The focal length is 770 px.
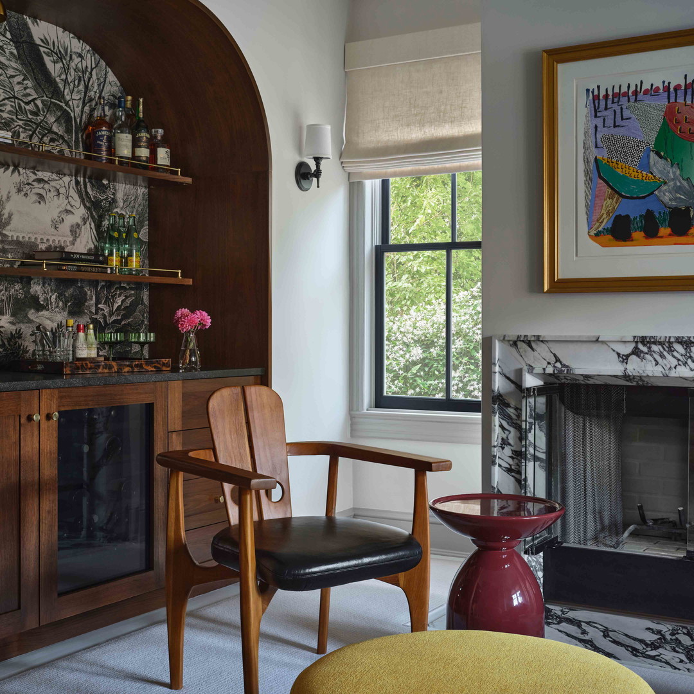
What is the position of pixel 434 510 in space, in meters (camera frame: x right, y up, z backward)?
(0.24, -0.45, -2.12)

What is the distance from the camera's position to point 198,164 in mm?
3586

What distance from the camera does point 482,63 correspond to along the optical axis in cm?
283

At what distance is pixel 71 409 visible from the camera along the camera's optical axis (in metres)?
2.61

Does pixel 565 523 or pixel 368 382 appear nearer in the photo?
pixel 565 523

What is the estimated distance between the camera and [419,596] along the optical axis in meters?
2.36

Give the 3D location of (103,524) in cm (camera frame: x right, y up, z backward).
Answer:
(-86, -63, -274)

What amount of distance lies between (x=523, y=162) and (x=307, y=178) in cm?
131

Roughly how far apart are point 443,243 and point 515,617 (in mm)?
2425

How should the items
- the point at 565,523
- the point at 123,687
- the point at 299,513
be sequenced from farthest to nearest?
the point at 299,513 → the point at 565,523 → the point at 123,687

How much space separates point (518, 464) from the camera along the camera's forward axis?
279 cm

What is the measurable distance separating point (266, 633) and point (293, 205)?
193 centimetres

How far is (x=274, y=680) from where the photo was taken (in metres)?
2.39

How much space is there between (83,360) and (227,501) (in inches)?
39.1

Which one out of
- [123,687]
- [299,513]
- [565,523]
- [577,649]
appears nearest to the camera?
[577,649]

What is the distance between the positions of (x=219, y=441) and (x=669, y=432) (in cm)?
156

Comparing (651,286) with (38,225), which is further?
(38,225)

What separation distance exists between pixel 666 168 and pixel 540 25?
2.26 feet

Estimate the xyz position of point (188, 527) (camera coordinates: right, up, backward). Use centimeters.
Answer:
(-63, -71, -305)

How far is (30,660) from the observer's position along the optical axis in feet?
8.34

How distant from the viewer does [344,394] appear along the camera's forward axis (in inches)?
165

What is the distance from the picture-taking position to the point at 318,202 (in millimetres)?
3889

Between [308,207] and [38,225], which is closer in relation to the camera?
[38,225]
